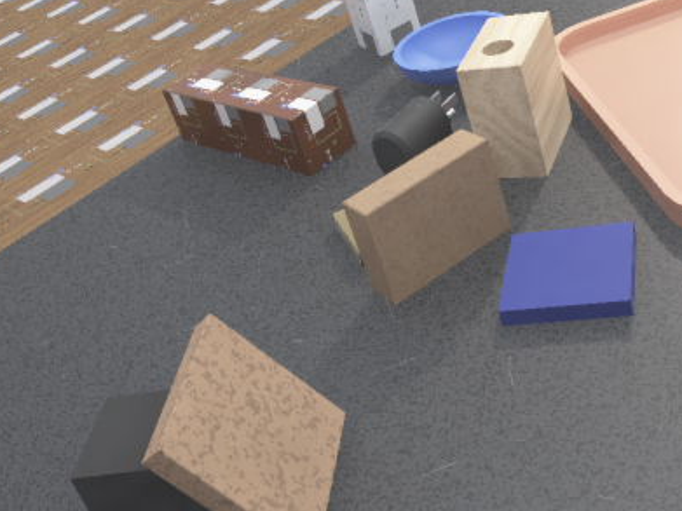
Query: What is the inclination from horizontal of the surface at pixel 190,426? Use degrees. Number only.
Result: 58
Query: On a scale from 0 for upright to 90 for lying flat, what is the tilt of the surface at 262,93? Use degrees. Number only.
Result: 90
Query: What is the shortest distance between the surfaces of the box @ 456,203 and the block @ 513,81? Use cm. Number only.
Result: 3.7
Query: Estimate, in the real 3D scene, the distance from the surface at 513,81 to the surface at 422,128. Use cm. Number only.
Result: 7.6
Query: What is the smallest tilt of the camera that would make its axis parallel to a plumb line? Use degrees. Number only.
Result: 58
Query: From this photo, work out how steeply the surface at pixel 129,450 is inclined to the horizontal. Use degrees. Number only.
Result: 0
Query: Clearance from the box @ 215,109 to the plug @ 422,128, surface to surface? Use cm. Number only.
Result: 4.6
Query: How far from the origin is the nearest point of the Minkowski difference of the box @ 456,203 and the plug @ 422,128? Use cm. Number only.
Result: 6.0
